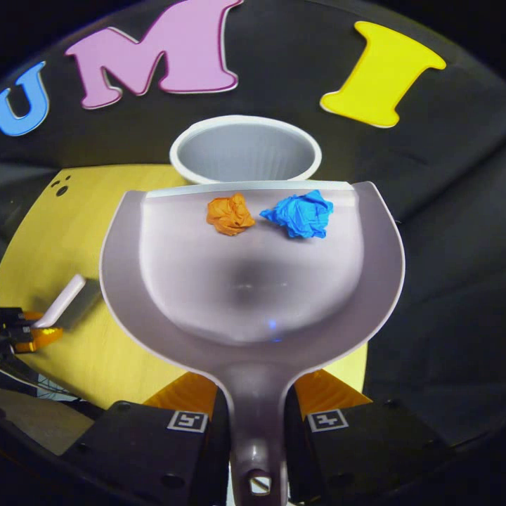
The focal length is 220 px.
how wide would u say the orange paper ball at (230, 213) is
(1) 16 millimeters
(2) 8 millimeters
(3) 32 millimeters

(3)

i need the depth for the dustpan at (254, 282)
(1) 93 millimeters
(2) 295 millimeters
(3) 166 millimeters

(3)

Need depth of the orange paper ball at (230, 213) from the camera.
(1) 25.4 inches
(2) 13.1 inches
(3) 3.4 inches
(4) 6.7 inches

(4)

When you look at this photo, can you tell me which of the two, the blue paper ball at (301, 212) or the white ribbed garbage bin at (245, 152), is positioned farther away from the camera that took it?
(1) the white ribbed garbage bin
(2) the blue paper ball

(1)

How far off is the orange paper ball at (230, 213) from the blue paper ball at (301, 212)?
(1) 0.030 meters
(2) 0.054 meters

(2)

